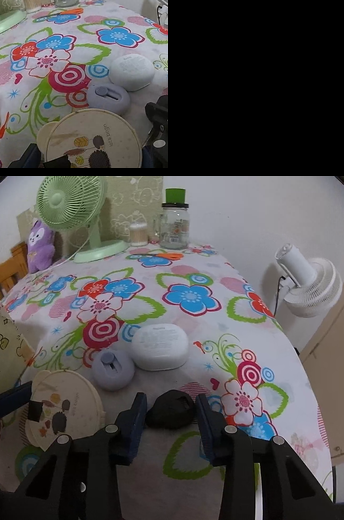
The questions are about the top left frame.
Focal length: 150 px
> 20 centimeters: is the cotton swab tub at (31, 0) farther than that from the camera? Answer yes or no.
Yes
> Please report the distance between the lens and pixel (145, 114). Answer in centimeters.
13.7 centimeters
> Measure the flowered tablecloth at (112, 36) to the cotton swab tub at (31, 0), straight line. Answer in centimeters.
34.4 centimeters
